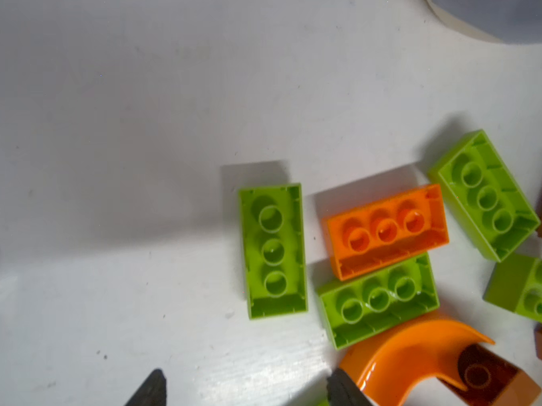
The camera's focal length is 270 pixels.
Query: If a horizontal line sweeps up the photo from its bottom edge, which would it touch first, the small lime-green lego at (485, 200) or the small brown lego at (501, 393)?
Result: the small brown lego
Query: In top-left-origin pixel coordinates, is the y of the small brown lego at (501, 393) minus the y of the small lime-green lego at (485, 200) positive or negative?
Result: positive
